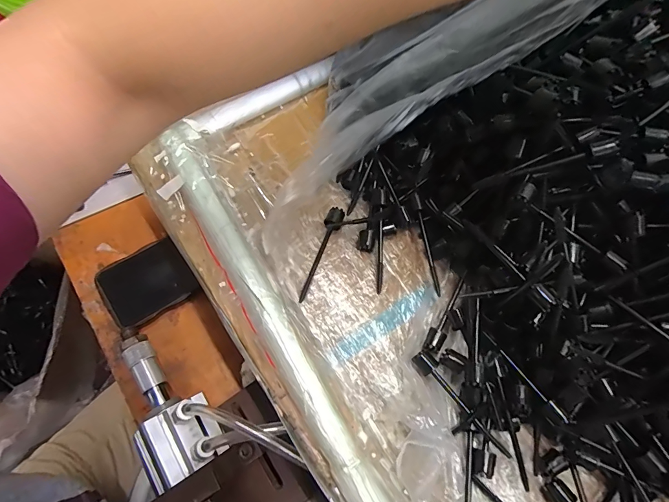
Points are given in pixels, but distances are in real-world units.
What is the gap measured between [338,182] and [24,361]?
949mm

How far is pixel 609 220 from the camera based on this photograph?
25.3 centimetres

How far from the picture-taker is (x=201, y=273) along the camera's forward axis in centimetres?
29.7

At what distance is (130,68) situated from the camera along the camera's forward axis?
0.16 metres

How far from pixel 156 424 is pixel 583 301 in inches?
13.08

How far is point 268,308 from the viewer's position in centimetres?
27.2

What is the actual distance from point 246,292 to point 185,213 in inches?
3.63

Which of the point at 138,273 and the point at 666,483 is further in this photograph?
the point at 138,273

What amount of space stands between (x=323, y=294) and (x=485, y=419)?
0.15 metres

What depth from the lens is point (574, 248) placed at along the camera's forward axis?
25.6 cm

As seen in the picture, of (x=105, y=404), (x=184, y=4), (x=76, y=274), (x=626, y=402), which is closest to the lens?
(x=184, y=4)

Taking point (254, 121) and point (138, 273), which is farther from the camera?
point (138, 273)

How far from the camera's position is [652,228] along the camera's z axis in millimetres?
246

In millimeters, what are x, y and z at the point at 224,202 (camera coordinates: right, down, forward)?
(-92, -41, 314)

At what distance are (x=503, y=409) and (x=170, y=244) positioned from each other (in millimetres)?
376

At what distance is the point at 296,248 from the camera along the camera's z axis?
30.5cm

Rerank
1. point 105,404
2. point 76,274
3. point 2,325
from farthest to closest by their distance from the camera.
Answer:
point 2,325, point 105,404, point 76,274

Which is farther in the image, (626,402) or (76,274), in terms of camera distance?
(76,274)

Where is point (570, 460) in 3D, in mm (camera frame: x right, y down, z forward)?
(163, 144, 258)

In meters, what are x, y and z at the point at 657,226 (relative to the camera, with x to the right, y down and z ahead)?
(0.212, -0.016, 0.245)

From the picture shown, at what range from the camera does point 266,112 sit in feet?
1.20

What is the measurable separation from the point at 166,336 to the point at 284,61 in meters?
0.33

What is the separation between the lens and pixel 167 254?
17.18 inches
